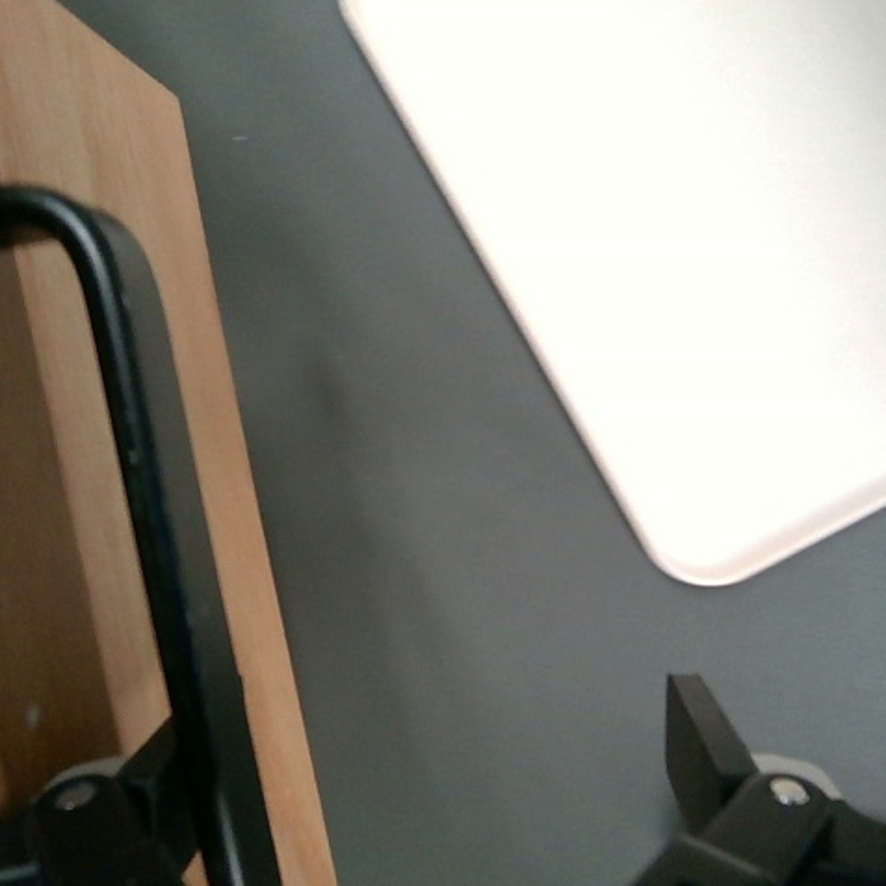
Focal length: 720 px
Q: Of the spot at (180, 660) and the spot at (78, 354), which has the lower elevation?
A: It's the spot at (78, 354).
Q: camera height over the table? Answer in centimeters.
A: The camera is at 37.8cm.
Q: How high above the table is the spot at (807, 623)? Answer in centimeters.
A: It's 0.0cm up.
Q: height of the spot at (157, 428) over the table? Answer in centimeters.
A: It's 27.2cm up.
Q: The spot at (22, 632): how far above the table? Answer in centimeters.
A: It's 26.8cm up.
